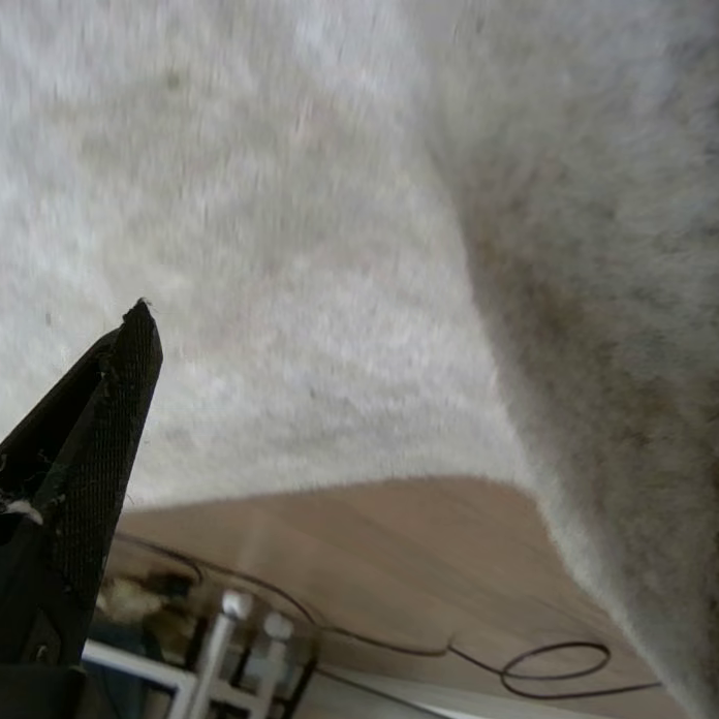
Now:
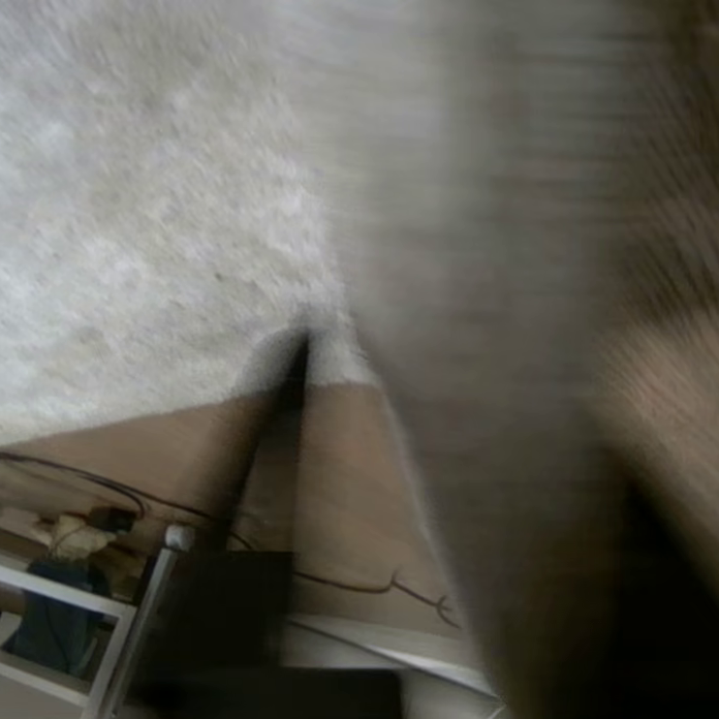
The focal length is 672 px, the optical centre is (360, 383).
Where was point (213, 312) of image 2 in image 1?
[302, 420]
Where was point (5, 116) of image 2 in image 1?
[133, 270]
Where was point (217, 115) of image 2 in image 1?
[333, 275]
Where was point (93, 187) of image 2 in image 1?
[205, 323]
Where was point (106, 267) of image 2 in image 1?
[204, 383]
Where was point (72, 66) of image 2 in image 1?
[203, 236]
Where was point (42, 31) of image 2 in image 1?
[181, 211]
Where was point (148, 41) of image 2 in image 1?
[277, 221]
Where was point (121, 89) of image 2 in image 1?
[245, 254]
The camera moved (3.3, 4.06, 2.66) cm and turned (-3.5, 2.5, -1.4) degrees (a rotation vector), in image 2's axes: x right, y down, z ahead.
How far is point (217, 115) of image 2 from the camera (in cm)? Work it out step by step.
In image 1: (333, 275)
Lens distortion: small
Without the rotation = (333, 275) rotated by (3.5, -2.5, 1.4) degrees = (306, 231)
Disparity in y = 231 − 115 = 116 px
Pixels from centre = 231 − 383 = -152 px
Depth = (focal length × move down − pixels from centre × move ahead) / disparity = (672 × 4.06 − (-152) × 2.66) / 116 = (2728.32 − (-404.32)) / 116 = 3132.64 / 116 = 27.0 cm
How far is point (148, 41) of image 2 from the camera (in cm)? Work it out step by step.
In image 1: (277, 221)
Lens distortion: small
Without the rotation = (277, 221) rotated by (3.5, -2.5, 1.4) degrees = (250, 173)
Disparity in y = 173 − 41 = 132 px
Pixels from centre = 173 − 383 = -210 px
Depth = (focal length × move down − pixels from centre × move ahead) / disparity = (672 × 4.06 − (-210) × 2.66) / 132 = (2728.32 − (-558.6)) / 132 = 3286.92 / 132 = 24.9 cm
